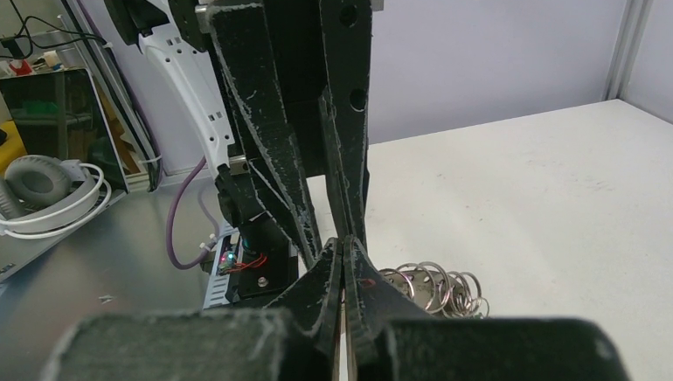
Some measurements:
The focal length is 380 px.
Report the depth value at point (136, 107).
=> 736 millimetres
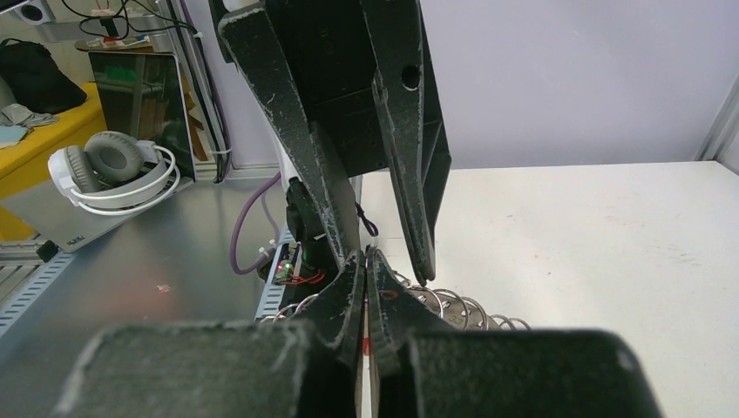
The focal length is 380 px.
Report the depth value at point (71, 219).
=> 647 millimetres
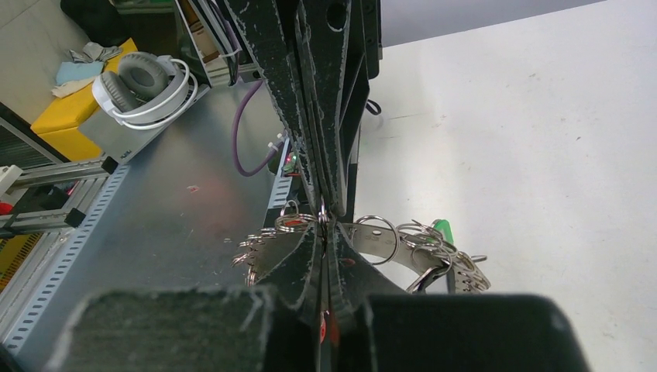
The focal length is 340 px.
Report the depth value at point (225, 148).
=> 593 millimetres
